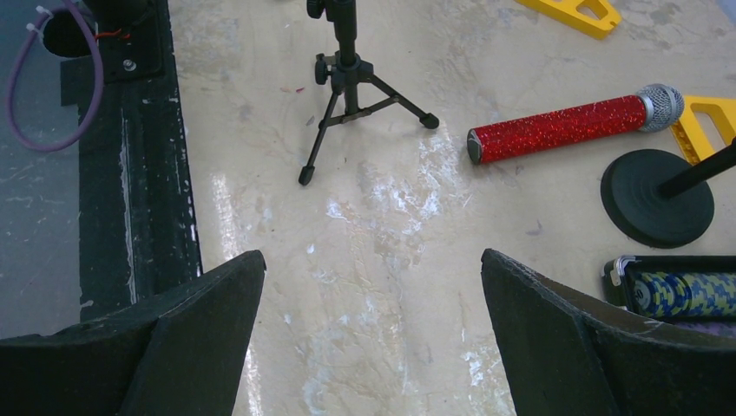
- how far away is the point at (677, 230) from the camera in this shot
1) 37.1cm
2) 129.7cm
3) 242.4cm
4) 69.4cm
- 1) 37.1cm
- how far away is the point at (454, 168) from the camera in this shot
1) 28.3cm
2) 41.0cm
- 2) 41.0cm
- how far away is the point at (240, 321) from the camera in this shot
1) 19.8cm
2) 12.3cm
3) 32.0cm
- 2) 12.3cm
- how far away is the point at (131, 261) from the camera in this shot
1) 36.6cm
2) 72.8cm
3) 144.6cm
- 1) 36.6cm
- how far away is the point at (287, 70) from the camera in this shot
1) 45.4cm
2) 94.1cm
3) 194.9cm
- 1) 45.4cm
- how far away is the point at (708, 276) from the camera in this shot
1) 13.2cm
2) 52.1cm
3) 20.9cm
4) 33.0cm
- 4) 33.0cm
